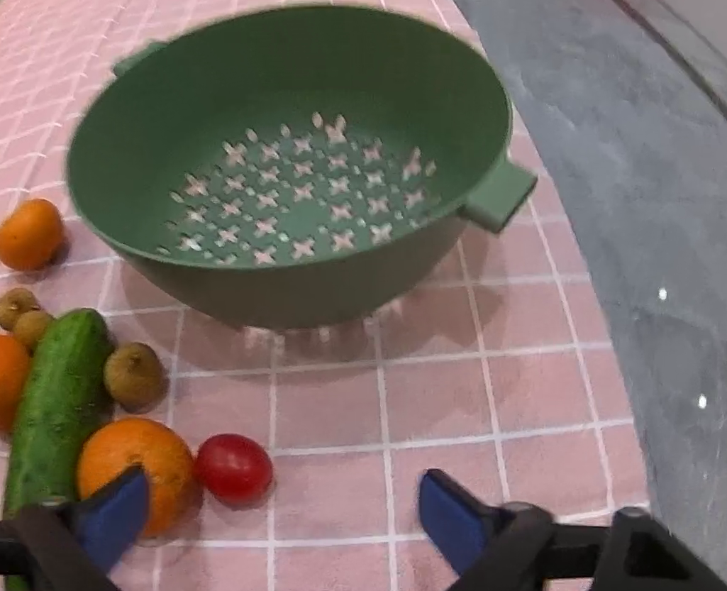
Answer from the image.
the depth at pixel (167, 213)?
27.6 cm
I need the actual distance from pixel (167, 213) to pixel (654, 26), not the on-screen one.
164.5 cm
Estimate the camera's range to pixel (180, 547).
18.5 cm
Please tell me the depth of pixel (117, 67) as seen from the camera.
24.9 cm
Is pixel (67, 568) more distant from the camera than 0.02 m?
Yes
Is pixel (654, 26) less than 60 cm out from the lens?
No
